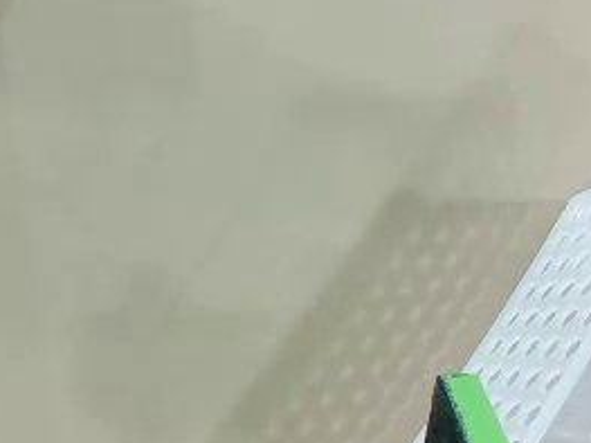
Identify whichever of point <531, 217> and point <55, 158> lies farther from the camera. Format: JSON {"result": "point <531, 217>"}
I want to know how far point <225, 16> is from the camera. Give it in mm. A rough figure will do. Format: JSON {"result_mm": 280}
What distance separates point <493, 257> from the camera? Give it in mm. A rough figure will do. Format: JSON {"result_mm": 307}
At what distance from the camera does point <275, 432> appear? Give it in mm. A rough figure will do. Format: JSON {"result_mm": 273}
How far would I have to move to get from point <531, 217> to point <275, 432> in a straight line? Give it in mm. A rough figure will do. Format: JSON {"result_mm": 130}
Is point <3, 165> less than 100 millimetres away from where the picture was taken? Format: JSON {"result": false}
